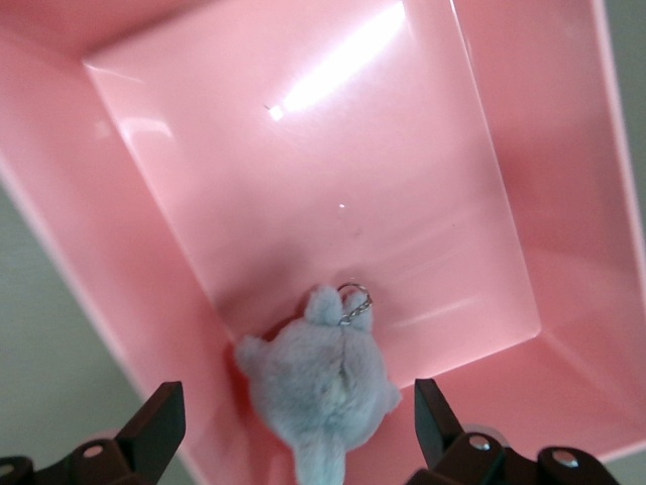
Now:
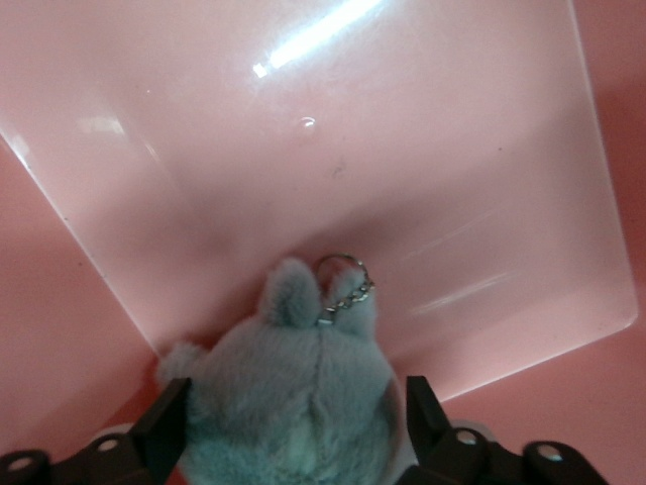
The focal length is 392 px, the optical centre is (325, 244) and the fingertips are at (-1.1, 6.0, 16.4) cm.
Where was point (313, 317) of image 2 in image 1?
[338, 320]
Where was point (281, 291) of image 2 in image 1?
[322, 305]
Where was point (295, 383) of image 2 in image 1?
[333, 356]
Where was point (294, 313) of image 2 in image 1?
[328, 317]
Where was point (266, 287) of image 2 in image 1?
[311, 302]
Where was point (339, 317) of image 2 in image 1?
[353, 320]
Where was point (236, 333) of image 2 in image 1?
[293, 328]
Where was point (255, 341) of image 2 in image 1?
[307, 333]
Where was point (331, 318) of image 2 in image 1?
[348, 321]
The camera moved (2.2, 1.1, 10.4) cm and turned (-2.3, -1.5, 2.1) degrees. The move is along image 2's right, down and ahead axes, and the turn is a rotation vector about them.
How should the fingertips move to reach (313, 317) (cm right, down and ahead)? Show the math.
In image 1: (338, 320)
Lens distortion: small
Corrected for the turn = (338, 320) rotated by (2.3, 1.5, -2.1) degrees = (351, 303)
Parallax in x = 351 - 313 = 38 px
Pixels from centre = 351 - 325 = 26 px
Depth = (focal length * move right - pixels from centre * move ahead) / parallax = (392 * 2.2 - 26 * 10.4) / 38 = (862.4 - 270.4) / 38 = 592 / 38 = 15.6 cm
Right of the camera = (x - centre x) * depth / focal length = (313 - 325) * 15.6 / 392 = -0.5 cm
Down from the camera = (y - centre y) * depth / focal length = (317 - 244) * 15.6 / 392 = 2.9 cm
From the fingertips = (right, down, depth) - fingertips = (-0.5, 2.9, 15.6) - (-1.1, 6.0, 16.4) = (0.6, -3.1, -0.8) cm
Would closing now pinch that exact spot? no
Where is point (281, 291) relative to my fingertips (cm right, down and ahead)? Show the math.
In image 1: (322, 305)
Lens distortion: small
Corrected for the turn = (322, 305) rotated by (2.3, 1.5, -2.1) degrees = (334, 289)
Parallax in x = 334 - 281 = 53 px
Pixels from centre = 334 - 325 = 9 px
Depth = (focal length * move right - pixels from centre * move ahead) / parallax = (392 * 2.2 - 9 * 10.4) / 53 = (862.4 - 93.6) / 53 = 768.8 / 53 = 14.5 cm
Right of the camera = (x - centre x) * depth / focal length = (281 - 325) * 14.5 / 392 = -1.6 cm
Down from the camera = (y - centre y) * depth / focal length = (291 - 244) * 14.5 / 392 = 1.7 cm
From the fingertips = (right, down, depth) - fingertips = (-1.6, 1.7, 14.5) - (-1.1, 6.0, 16.4) = (-0.5, -4.3, -1.9) cm
Would closing now pinch that exact spot? no
